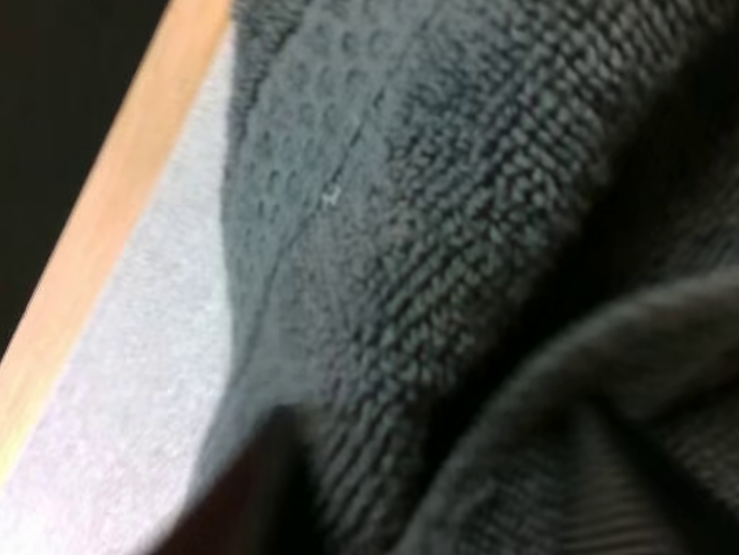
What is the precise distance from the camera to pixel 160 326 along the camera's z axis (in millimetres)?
255

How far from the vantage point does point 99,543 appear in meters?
0.268

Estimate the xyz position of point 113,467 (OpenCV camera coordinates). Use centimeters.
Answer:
(-7.7, 5.8, 25.7)

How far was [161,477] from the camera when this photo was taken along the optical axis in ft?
0.756

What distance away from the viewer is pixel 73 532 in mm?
278

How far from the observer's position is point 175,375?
24.5 cm

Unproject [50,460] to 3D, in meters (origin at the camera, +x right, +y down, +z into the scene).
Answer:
(-0.108, 0.062, 0.290)

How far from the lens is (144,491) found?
0.777 feet

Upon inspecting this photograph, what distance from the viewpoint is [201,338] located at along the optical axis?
0.243 metres

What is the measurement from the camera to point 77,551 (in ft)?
0.915

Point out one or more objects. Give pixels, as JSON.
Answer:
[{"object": "towel", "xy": [524, 216]}]
